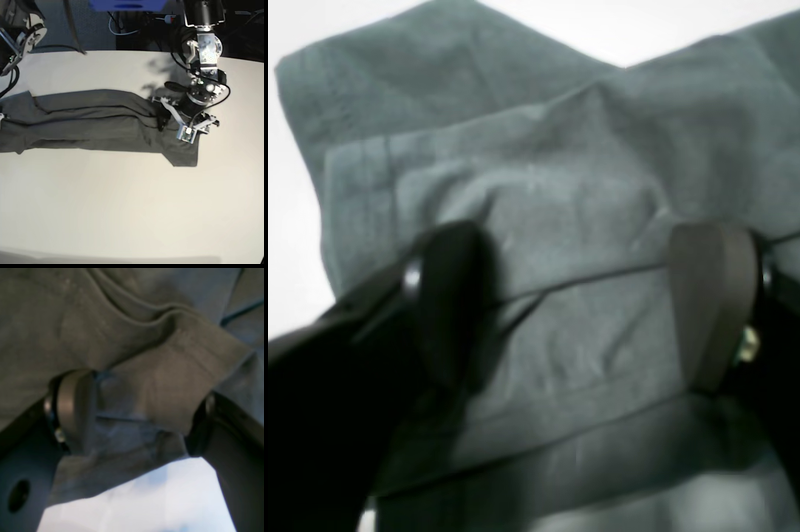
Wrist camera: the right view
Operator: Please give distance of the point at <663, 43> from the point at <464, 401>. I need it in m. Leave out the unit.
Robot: 0.126
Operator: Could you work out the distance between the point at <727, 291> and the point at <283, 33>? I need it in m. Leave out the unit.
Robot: 0.171
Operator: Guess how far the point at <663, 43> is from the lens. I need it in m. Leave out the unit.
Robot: 0.128
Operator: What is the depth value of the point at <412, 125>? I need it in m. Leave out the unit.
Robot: 0.127
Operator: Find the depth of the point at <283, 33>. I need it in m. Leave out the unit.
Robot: 0.153
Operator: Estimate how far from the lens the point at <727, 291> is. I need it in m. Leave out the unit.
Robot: 0.071
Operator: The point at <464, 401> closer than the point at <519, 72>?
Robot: Yes.
